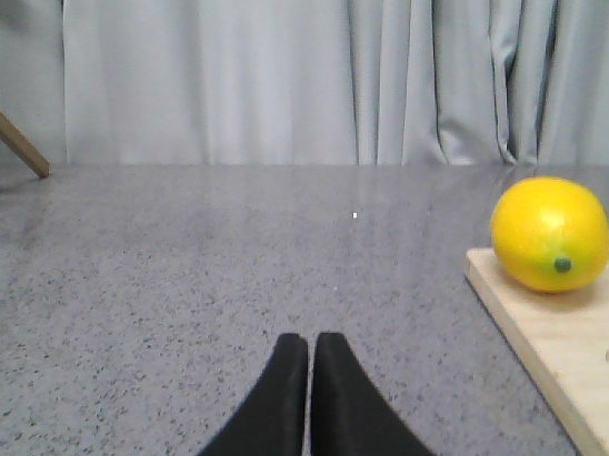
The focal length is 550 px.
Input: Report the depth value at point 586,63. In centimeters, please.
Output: The estimated depth of point 586,63 from the camera is 67.3 centimeters.
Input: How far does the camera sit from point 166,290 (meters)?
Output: Measured from the camera, point 166,290 is 0.382 meters away.
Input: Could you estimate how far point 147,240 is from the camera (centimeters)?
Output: The distance from the camera to point 147,240 is 46.8 centimeters.
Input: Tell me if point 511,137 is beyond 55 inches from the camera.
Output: nope
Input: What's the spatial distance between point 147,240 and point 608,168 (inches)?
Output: Measured point to point, point 147,240 and point 608,168 are 22.8 inches apart.
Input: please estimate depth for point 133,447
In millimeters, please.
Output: Looking through the camera, point 133,447 is about 242 millimeters away.
